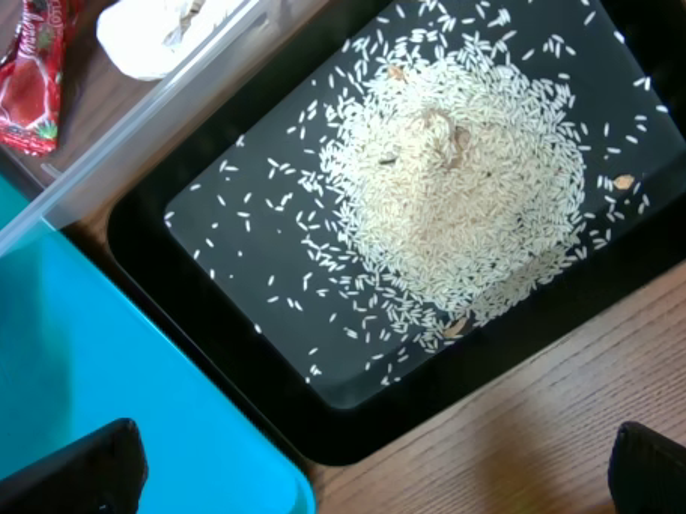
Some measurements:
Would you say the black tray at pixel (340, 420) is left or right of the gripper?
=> Left
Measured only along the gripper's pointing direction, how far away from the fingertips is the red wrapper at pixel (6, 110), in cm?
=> 18.8 cm
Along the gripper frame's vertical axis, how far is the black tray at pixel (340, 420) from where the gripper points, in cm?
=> 14.3 cm down
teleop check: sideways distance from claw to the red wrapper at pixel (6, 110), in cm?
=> 19.2 cm left
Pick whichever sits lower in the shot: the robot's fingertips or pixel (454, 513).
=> Pixel (454, 513)
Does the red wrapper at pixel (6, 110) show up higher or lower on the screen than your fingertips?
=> Higher
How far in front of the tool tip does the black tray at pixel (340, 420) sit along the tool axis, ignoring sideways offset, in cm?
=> 16.8 cm
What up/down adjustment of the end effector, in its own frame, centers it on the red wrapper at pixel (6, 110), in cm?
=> 4.2 cm up
